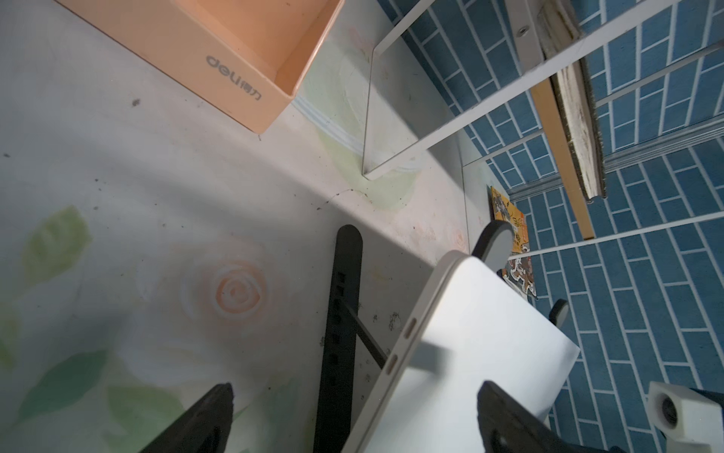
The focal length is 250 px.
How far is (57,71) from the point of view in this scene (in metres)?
0.116

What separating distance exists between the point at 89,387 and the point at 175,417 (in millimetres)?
37

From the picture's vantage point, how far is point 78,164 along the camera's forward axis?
11.5cm

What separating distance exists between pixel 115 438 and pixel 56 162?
0.114 metres

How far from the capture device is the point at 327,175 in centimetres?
22.6

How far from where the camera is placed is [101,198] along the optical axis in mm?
118

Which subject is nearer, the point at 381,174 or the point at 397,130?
the point at 381,174

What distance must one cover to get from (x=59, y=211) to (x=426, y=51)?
54.1 centimetres

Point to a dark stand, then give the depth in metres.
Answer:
(341, 314), 0.195 metres

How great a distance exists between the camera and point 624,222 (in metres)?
0.634

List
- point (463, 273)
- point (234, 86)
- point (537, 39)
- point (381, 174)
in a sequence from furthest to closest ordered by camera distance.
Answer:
point (381, 174) > point (537, 39) > point (234, 86) > point (463, 273)

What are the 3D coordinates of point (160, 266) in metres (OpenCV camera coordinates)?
(-0.099, 0.014, 0.129)

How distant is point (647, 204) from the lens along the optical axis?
2.006 ft

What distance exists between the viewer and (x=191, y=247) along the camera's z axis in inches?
5.52

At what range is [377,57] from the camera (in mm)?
342

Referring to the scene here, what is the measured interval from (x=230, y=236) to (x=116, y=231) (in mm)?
52

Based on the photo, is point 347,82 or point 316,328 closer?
point 316,328

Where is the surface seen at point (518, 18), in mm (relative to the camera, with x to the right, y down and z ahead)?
(115, -144, 179)
